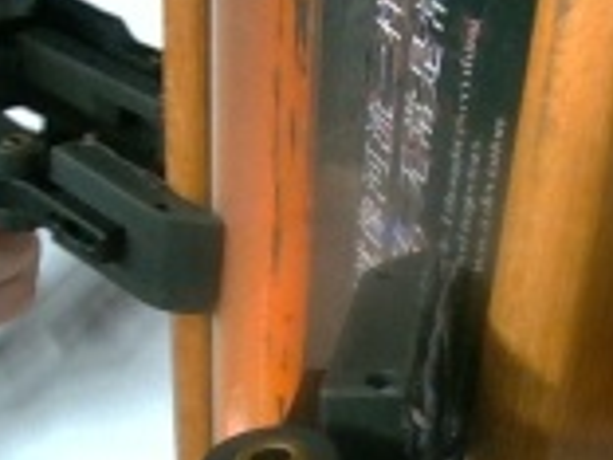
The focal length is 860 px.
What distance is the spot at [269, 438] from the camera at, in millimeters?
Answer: ~74 millimeters.
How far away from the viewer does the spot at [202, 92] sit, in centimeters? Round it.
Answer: ~18 centimeters.
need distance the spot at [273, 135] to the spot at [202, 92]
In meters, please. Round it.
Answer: ~0.04 meters.
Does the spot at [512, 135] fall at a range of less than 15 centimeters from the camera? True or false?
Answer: True.
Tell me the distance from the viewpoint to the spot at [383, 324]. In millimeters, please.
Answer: ~85 millimeters.
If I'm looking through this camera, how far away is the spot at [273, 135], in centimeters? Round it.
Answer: ~14 centimeters.
